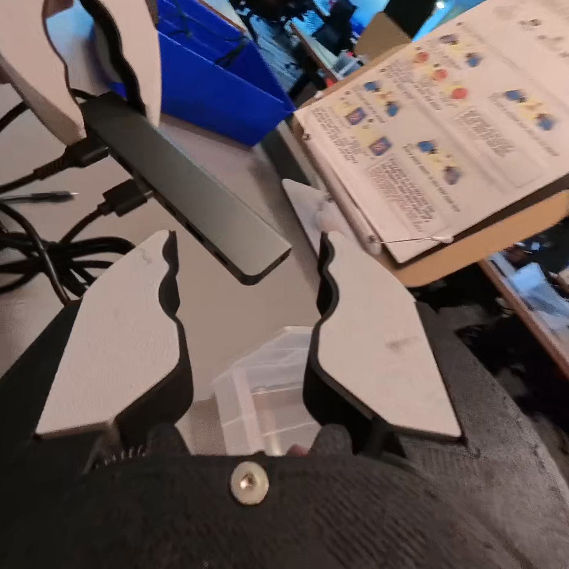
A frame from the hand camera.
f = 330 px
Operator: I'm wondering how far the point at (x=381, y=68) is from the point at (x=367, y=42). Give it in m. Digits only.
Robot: 1.759
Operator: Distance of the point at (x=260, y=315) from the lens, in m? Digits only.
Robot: 0.378
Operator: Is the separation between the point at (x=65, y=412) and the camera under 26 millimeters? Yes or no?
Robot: no
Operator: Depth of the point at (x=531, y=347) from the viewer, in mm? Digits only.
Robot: 1557
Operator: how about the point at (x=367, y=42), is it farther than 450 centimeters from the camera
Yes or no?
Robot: no
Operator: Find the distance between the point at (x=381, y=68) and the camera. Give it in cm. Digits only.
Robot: 49.5
